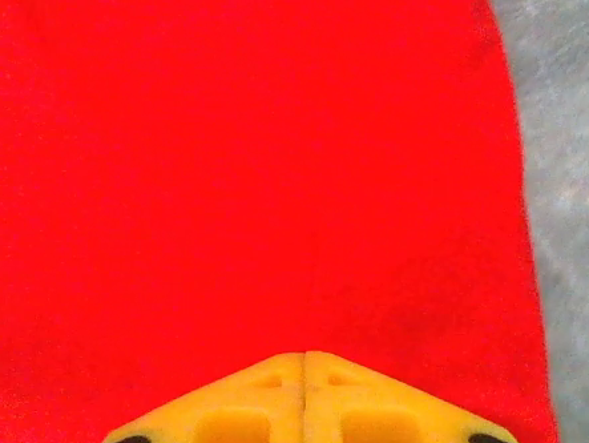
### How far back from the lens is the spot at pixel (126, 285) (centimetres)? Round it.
Around 14 centimetres.

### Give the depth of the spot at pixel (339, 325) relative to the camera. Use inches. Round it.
Somewhere near 5 inches.

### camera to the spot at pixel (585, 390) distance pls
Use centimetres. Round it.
Approximately 12 centimetres.

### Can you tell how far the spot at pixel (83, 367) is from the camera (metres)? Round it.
0.14 metres from the camera.

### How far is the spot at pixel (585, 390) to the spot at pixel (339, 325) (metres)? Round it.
Straight line: 0.06 metres.

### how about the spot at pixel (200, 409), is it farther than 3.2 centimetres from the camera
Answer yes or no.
yes

